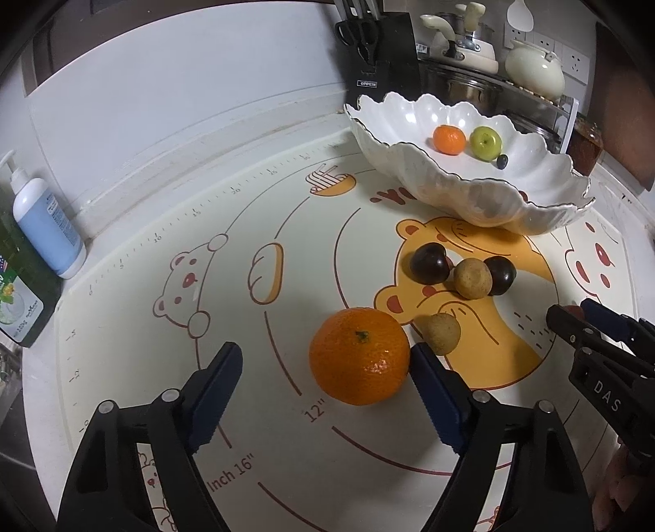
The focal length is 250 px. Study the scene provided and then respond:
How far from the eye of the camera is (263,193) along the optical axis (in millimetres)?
242

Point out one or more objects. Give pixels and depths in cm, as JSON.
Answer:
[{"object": "big mandarin", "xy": [359, 356], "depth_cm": 9.8}, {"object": "small brown longan", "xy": [440, 334], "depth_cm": 12.0}]

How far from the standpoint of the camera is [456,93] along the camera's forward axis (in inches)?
15.32

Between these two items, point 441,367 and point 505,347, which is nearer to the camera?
point 441,367

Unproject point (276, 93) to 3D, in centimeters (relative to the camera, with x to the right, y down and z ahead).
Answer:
(-8.0, -31.0, 33.4)

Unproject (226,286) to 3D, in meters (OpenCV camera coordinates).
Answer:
(-0.070, 0.006, 0.170)

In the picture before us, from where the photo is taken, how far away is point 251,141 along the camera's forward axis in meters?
0.34

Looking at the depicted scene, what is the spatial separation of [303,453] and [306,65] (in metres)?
0.52

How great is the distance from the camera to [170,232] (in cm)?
21.7

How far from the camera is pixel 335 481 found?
92 millimetres

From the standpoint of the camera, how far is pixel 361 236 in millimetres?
192

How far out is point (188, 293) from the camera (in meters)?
0.17

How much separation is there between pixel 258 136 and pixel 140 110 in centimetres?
19.9

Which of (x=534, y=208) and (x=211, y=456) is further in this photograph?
(x=534, y=208)

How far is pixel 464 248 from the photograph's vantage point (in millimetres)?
179

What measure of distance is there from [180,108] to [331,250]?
0.994 ft

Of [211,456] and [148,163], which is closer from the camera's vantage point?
[211,456]

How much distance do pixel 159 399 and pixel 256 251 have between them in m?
0.14
